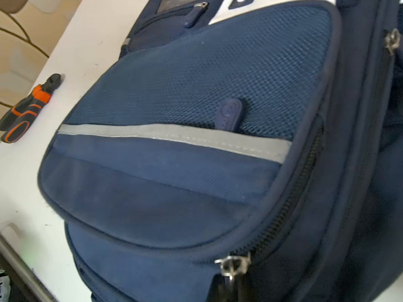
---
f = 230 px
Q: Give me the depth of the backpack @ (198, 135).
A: 11.3cm
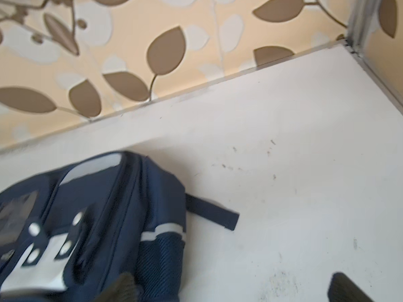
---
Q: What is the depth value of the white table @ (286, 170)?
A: 37.5cm
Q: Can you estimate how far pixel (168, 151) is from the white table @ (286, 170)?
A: 24.2cm
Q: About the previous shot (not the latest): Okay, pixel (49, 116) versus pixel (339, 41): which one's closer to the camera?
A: Pixel (339, 41)
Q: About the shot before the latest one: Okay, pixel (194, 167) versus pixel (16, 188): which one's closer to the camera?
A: Pixel (194, 167)
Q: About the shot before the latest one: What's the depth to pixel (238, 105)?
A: 10.7cm
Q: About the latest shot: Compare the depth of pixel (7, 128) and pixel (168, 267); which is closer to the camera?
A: Pixel (168, 267)
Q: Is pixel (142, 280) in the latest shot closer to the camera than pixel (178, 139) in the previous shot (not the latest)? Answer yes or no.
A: No
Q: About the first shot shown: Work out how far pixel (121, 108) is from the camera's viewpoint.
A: 18.2cm
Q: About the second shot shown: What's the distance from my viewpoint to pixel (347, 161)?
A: 35.0cm
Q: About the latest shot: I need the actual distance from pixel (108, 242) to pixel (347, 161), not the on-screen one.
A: 36.8cm
